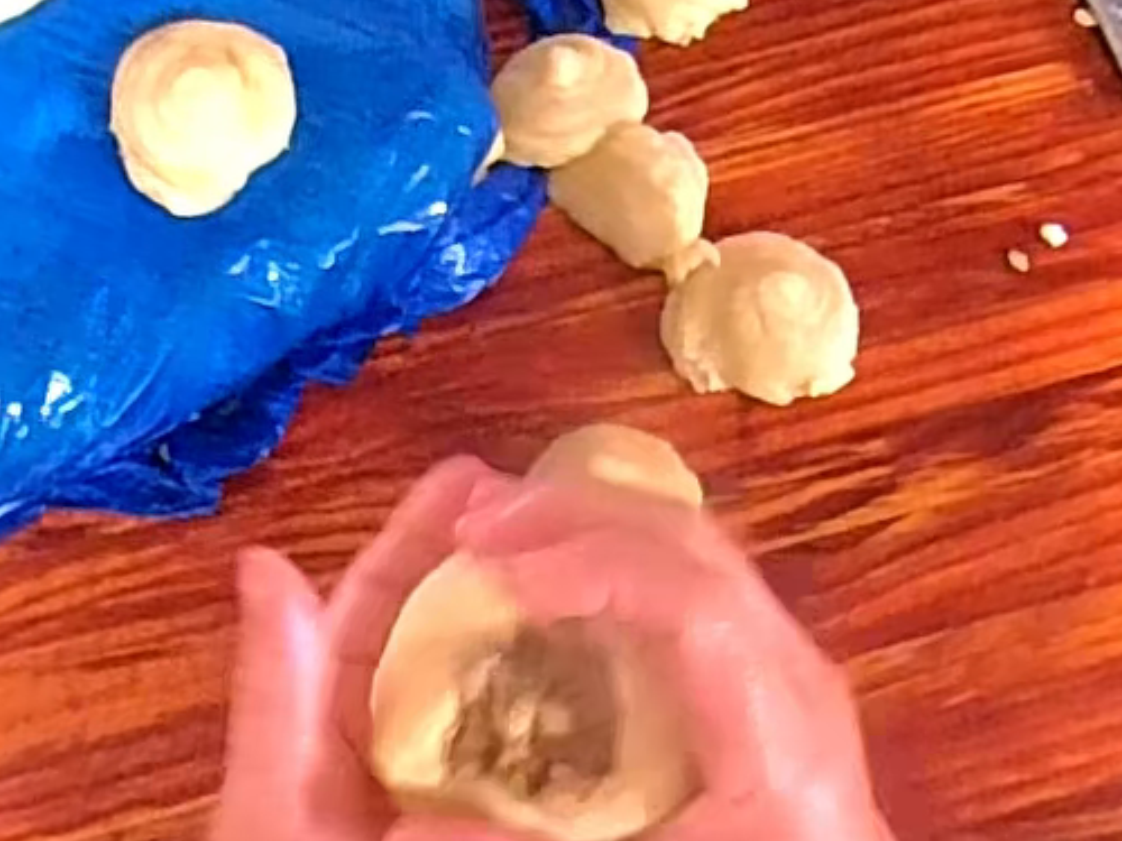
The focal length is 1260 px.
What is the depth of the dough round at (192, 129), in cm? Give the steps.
Opposite edges: (195, 18), (195, 218)
True size ≈ 8.6 cm
Apparent size = 218 - 18 = 200 px
Depth = focal length * true size / apparent size = 1260 * 8.6 / 200 = 54.2 cm
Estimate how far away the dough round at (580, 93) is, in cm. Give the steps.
Opposite edges: (493, 99), (649, 99)
True size ≈ 7.9 cm
Apparent size = 649 - 493 = 156 px
Depth = focal length * true size / apparent size = 1260 * 7.9 / 156 = 63.8 cm
